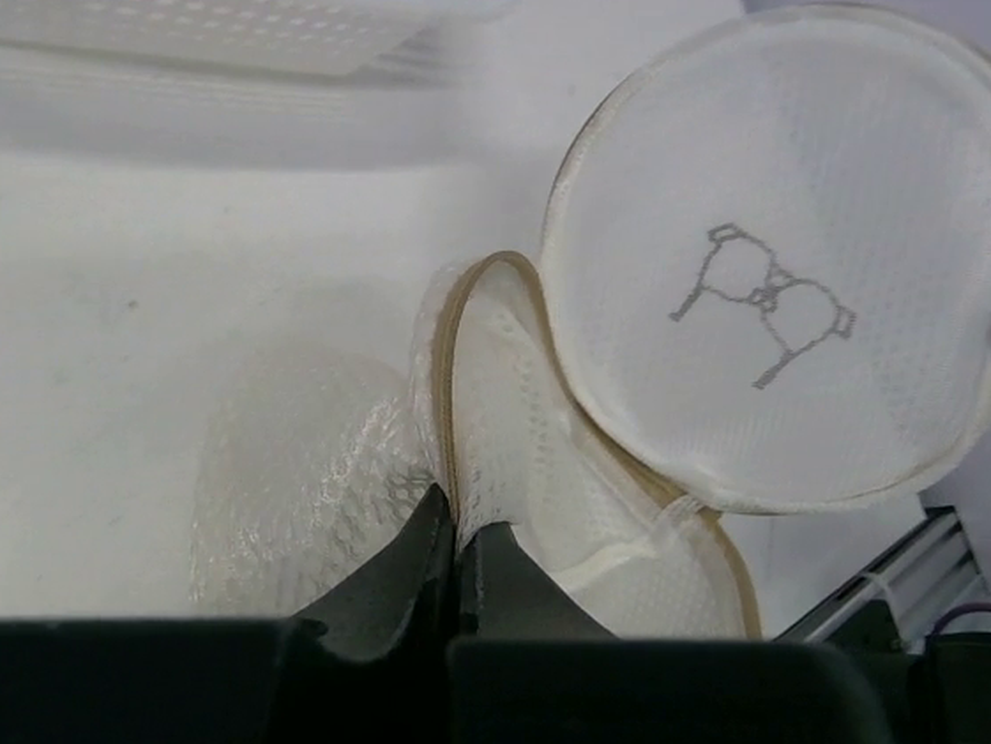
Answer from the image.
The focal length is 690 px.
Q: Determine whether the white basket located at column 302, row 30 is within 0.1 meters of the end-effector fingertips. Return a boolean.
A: False
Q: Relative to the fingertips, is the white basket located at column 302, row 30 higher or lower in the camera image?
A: Higher
